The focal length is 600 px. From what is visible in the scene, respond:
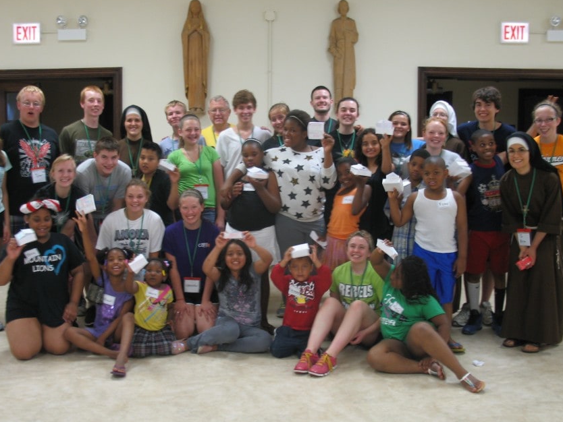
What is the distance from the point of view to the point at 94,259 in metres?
4.00

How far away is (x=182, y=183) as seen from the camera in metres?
4.59

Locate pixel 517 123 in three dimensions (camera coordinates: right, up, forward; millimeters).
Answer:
(4097, 1529, 10663)

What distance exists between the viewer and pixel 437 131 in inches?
168

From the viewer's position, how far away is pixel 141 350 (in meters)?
3.85

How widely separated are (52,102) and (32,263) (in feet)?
26.6

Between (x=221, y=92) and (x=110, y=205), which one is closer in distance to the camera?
(x=110, y=205)

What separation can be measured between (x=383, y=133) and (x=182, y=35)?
11.8ft

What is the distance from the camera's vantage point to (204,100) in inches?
272

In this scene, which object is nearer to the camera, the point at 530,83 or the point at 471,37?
the point at 471,37

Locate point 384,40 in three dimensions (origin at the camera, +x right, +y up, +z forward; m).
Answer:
(1.19, 1.98, 7.06)

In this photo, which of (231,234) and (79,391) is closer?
(79,391)

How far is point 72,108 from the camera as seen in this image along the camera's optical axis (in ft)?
36.9

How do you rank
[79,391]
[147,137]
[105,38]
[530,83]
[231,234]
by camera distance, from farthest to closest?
[530,83] → [105,38] → [147,137] → [231,234] → [79,391]

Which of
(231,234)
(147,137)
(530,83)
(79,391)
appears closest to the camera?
(79,391)

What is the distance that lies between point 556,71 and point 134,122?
5.15 metres

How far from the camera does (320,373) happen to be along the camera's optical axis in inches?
139

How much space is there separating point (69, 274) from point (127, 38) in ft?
12.7

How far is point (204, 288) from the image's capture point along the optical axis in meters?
4.14

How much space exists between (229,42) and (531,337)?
15.2 ft

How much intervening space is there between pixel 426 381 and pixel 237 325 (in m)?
1.25

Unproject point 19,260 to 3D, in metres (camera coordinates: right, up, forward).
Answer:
(-1.70, -0.32, 3.87)

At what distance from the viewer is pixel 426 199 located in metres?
4.11
